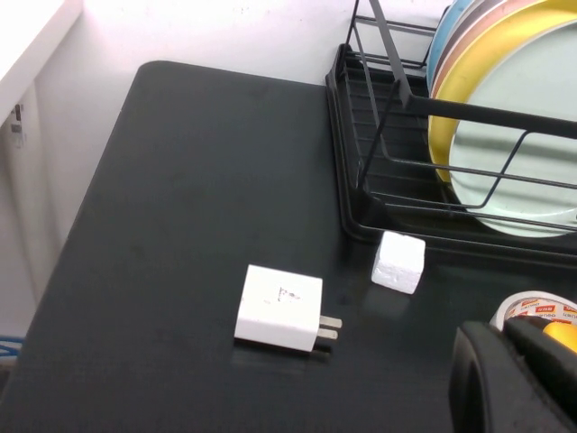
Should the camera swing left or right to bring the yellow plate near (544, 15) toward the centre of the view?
right
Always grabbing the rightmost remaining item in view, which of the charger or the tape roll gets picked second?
the charger
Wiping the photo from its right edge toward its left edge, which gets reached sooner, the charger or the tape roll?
the tape roll
